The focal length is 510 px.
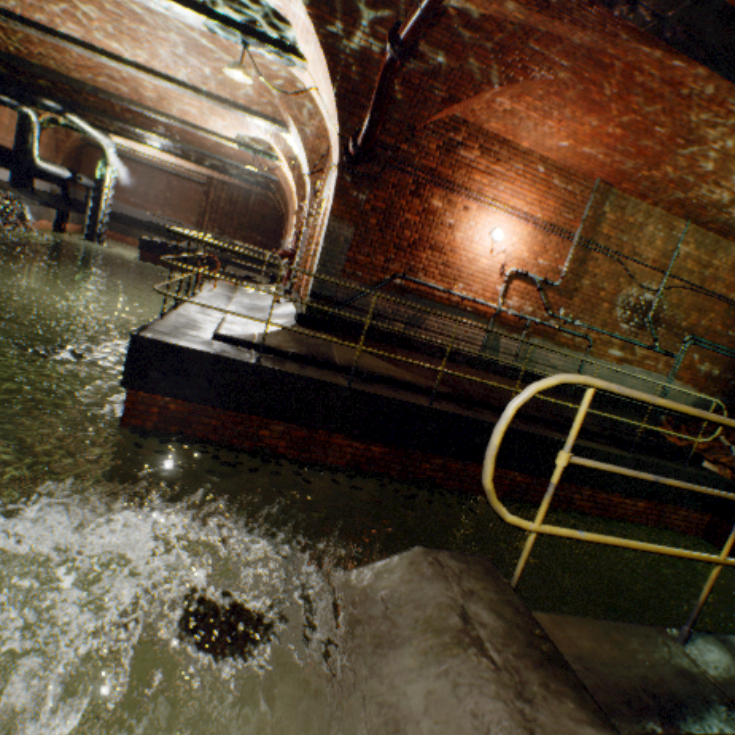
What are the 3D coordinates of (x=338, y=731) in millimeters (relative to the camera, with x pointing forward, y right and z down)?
(1580, -94, 1185)

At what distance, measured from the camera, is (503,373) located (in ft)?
32.4

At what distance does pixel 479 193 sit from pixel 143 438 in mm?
6741

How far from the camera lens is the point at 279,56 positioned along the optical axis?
845 centimetres

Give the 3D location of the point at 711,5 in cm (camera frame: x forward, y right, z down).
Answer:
(421, 283, -294)

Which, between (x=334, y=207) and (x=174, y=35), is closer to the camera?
(x=334, y=207)

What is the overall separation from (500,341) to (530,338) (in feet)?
2.12

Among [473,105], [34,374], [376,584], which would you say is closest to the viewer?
[376,584]

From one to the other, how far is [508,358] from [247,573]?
240 inches

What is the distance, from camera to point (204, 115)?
53.7 ft

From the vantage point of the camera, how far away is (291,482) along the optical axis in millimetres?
7245

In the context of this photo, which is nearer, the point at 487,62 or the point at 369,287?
the point at 487,62

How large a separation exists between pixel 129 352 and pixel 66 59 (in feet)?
43.8

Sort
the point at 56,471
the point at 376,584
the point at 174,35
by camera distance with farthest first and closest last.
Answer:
the point at 56,471 → the point at 174,35 → the point at 376,584

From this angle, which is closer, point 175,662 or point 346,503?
point 175,662

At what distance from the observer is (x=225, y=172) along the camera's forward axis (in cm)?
2688

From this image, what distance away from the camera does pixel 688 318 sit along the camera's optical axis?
34.5 ft

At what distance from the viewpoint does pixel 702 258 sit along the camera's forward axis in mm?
10278

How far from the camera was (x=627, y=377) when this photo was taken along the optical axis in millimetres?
10561

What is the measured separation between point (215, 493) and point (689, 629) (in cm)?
587

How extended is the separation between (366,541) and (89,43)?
12.1 m

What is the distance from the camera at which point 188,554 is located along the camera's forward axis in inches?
283

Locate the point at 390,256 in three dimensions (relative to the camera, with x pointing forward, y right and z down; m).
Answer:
(9.09, 0.44, -1.90)
